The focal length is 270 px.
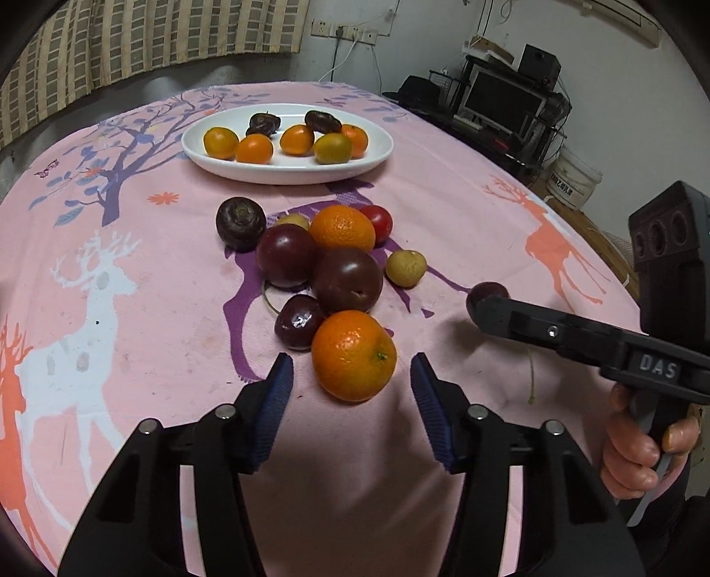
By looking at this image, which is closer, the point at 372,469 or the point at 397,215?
the point at 372,469

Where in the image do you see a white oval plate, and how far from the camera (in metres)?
(283, 176), 0.210 metres

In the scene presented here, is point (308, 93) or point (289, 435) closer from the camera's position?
point (289, 435)

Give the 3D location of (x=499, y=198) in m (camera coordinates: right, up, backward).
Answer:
(0.202, 0.127, -0.315)

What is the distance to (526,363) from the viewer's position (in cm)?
16.1

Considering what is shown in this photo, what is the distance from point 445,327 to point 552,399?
0.328ft

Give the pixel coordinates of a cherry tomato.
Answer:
[378, 222]

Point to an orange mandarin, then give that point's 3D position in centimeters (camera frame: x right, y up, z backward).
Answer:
[352,354], at (0.1, -2.6, -11.2)

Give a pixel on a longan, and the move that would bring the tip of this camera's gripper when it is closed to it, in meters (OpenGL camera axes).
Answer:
[405,267], offset (0.036, 0.051, -0.045)

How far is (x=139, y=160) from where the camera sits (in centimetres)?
24.7

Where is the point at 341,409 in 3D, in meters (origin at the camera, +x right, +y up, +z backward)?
(-0.005, -0.058, -0.127)

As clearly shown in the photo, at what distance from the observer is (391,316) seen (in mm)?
172

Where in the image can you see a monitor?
(506, 104)

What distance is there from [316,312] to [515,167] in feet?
3.68

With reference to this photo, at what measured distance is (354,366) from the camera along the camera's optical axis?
11.1 cm

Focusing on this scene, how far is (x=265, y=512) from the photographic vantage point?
8.7 cm

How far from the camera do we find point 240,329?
0.15 metres

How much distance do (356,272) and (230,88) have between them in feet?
2.19

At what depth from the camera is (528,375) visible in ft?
0.51

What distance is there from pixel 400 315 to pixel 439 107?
131.2 cm

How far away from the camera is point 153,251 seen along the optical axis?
0.17 m

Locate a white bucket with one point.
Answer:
(571, 178)

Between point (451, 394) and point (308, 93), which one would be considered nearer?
point (451, 394)
